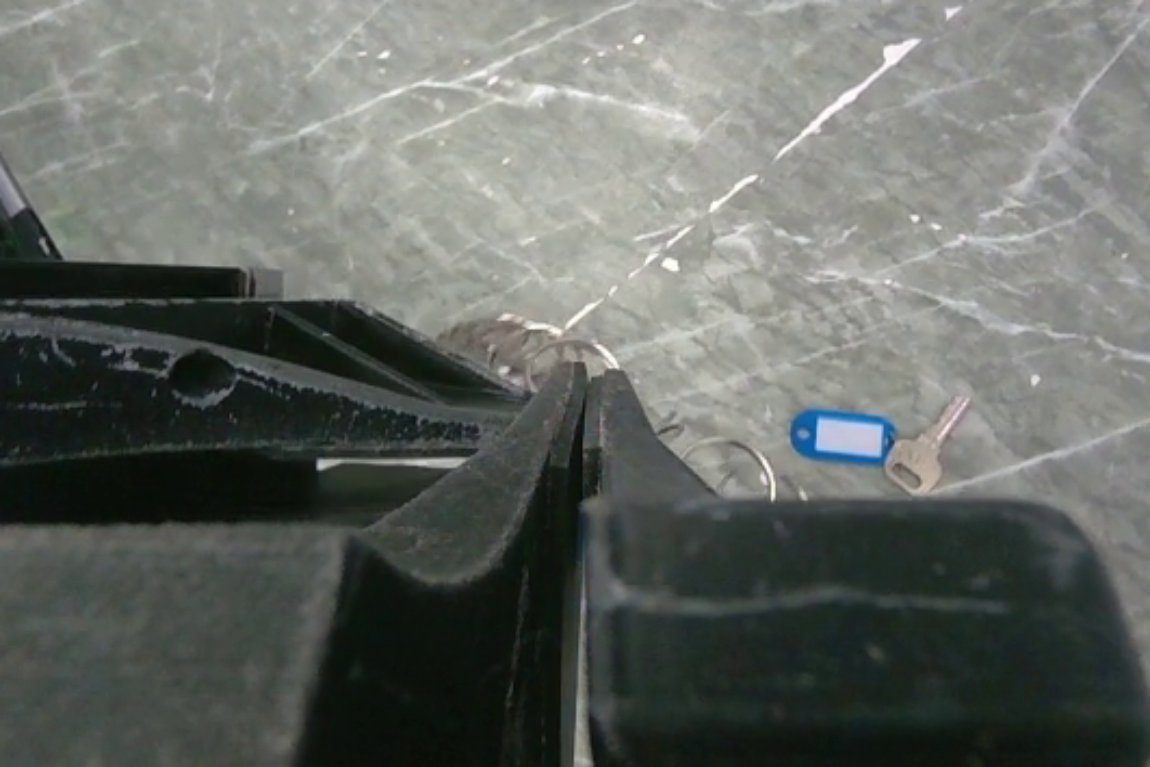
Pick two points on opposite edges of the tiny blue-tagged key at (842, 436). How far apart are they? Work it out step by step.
True size ≈ 4.6 cm
Edges: (791, 432), (892, 440)
Size in pixels = √((892 − 791)² + (440 − 432)²) = 101 px
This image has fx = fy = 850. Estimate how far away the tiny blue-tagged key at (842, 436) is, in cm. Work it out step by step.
Distance from the camera = focal length × true size / size in pixels = 850 × 4.6 / 101 = 38.7 cm
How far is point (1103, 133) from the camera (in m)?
0.418
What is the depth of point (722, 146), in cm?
44.1
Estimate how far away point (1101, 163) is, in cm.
41.4
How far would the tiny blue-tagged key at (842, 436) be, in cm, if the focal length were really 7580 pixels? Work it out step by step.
Distance from the camera = focal length × true size / size in pixels = 7580 × 4.6 / 101 = 345.2 cm
